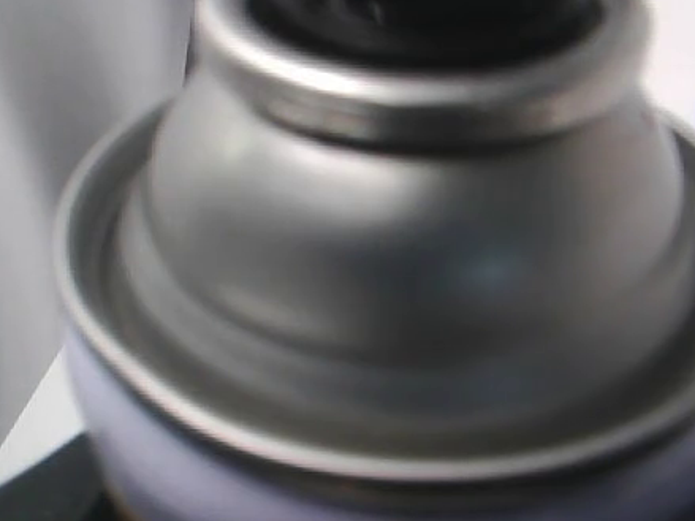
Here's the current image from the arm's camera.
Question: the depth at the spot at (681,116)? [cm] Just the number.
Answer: 23.3

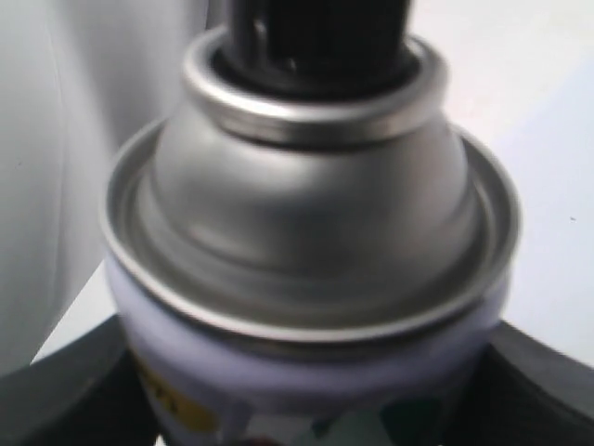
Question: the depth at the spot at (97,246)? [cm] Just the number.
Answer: 81.7

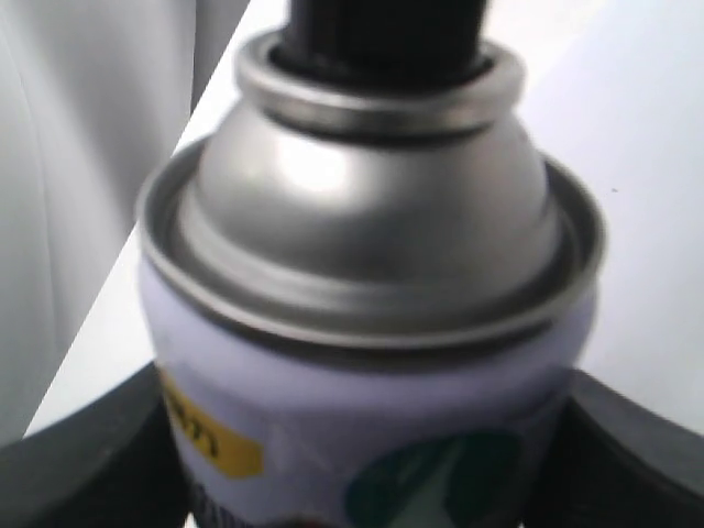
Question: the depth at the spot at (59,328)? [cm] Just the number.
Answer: 82.5

